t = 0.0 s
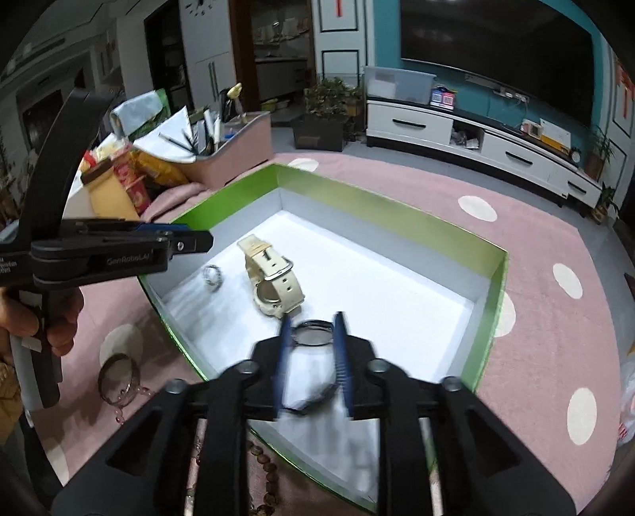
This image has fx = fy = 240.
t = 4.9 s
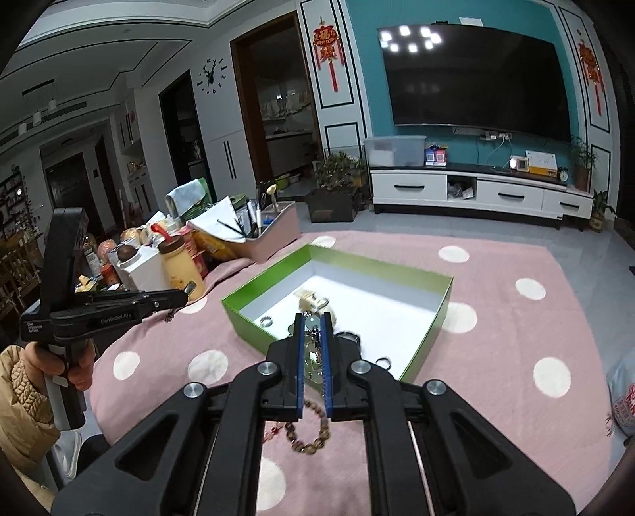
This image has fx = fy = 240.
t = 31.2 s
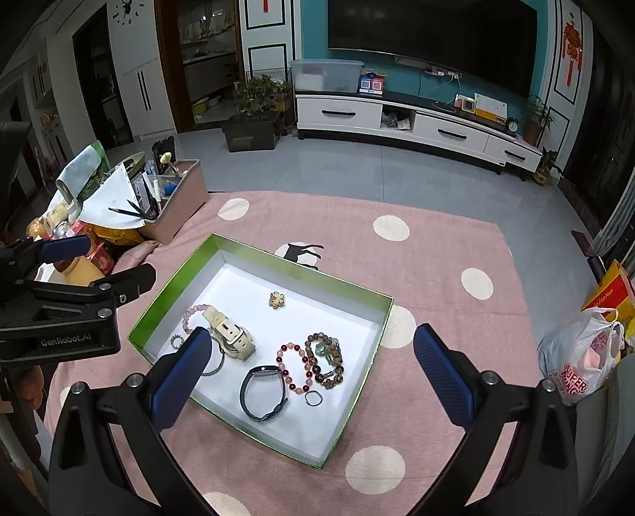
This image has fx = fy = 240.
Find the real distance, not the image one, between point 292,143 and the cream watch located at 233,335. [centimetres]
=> around 171.9 cm
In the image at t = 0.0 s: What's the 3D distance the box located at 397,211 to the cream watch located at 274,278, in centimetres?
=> around 12.5 cm
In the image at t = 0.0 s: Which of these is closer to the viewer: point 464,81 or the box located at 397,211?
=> the box located at 397,211
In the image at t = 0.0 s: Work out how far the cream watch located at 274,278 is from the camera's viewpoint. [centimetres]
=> around 17.8 cm
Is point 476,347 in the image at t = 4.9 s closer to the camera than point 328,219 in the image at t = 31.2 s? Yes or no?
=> yes
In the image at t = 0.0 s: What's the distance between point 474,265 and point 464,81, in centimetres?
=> around 192.0 cm
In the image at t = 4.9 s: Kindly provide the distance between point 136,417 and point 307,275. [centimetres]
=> around 41.0 cm
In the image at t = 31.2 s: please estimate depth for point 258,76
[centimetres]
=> around 153.7 cm
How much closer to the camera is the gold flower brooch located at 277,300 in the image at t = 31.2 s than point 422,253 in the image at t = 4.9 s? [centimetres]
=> 15.5 cm
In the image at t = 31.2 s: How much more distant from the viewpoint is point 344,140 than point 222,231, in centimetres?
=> around 123.3 cm
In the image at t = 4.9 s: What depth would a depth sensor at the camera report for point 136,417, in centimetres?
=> around 22.9 cm
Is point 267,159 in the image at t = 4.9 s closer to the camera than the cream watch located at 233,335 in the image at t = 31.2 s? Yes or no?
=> no
